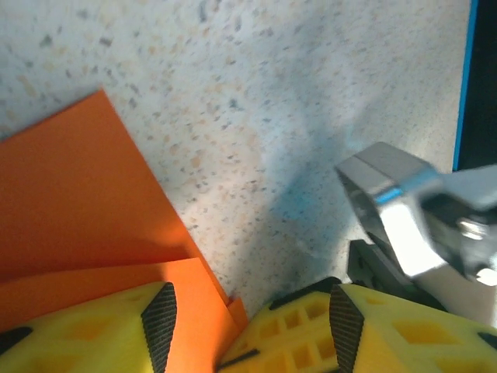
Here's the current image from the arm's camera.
With respect to the gripper tips, the lateral displacement of the orange paper @ (85, 210) is 4.5 cm to the left.
From the lens, the orange paper @ (85, 210) is about 8.1 cm away.
In the gripper frame, the vertical correction needed to align with the orange paper @ (85, 210) is 3.0 cm up.
